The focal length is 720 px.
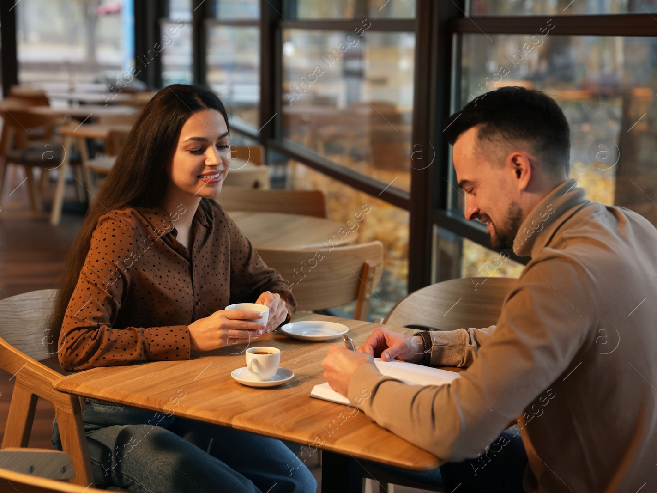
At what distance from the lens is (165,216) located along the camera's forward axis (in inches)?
69.6

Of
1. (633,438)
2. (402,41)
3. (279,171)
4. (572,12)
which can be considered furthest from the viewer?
(279,171)

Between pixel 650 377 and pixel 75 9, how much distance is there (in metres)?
11.1

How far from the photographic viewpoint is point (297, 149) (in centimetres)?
551

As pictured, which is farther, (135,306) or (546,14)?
(546,14)

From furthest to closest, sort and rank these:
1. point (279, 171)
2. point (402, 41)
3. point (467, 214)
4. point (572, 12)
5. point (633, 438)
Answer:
1. point (279, 171)
2. point (402, 41)
3. point (572, 12)
4. point (467, 214)
5. point (633, 438)

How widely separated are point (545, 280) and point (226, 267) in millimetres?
1016

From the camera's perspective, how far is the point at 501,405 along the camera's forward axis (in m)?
1.10

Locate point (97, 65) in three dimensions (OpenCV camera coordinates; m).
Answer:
(-3.49, -2.73, 10.86)

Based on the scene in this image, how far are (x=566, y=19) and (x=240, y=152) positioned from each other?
2715 mm

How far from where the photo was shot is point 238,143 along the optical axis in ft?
20.6

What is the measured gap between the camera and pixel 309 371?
151 cm

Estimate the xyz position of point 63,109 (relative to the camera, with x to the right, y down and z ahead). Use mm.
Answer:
(-2459, -1268, 6686)

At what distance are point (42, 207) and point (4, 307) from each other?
5.71m

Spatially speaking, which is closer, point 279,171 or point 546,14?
point 546,14

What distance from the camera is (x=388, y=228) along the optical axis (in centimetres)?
395

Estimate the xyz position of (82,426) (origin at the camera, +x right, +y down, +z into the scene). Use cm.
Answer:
(-50, 37, 147)

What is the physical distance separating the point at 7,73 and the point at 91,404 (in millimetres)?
10295

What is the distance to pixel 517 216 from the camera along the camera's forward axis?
135cm

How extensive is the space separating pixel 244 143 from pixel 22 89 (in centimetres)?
353

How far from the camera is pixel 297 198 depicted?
11.5ft

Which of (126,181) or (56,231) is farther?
(56,231)

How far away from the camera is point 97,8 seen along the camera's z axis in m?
10.9
